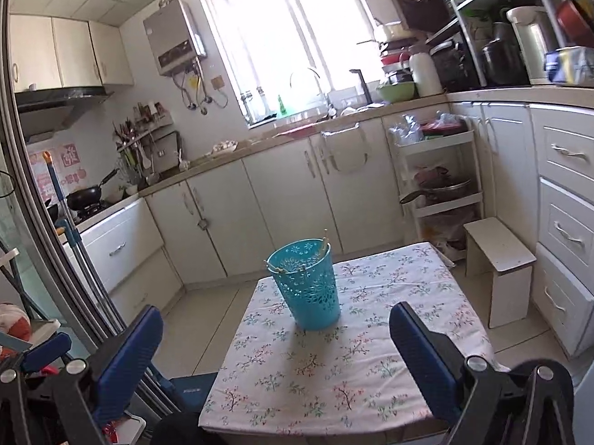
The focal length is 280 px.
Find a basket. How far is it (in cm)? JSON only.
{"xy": [308, 289], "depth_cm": 51.2}
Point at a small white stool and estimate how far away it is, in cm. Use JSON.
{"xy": [495, 250], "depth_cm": 76.1}
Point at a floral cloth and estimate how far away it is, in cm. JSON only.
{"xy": [285, 379], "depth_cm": 45.6}
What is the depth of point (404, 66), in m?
1.193
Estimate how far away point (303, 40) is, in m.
1.601
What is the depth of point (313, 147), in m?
1.346
